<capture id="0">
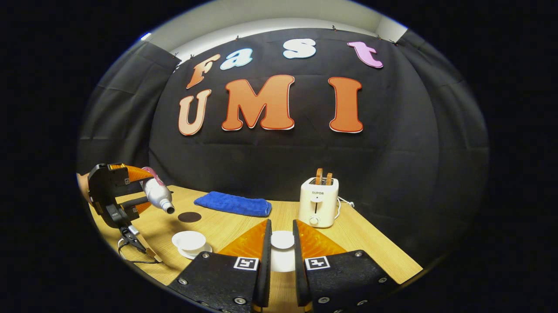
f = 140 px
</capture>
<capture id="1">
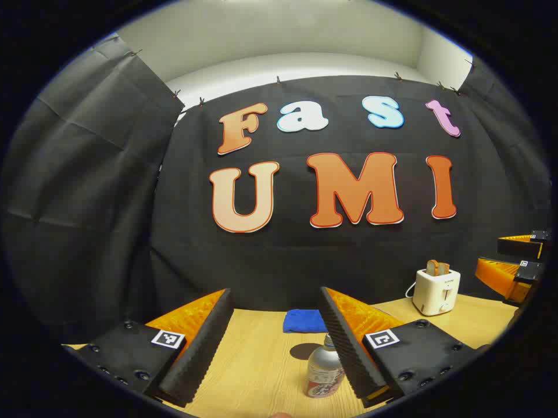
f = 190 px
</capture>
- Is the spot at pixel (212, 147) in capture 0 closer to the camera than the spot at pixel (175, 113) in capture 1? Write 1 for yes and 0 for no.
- 1
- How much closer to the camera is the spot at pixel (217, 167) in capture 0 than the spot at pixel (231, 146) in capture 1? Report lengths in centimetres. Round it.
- 16 cm.
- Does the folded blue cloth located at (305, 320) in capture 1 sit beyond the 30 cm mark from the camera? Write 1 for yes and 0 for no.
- 1
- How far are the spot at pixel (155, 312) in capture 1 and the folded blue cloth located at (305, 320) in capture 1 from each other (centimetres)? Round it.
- 70 cm.
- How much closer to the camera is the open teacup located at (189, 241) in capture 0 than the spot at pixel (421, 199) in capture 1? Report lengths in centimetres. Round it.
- 41 cm.
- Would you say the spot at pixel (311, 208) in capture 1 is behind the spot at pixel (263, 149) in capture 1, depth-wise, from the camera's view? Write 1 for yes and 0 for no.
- 0
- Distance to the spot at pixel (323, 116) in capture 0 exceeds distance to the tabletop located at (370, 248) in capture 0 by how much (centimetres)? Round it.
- 32 cm.
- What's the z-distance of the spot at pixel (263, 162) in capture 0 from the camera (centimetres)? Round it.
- 64 cm.
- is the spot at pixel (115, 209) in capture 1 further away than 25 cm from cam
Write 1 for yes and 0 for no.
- 1
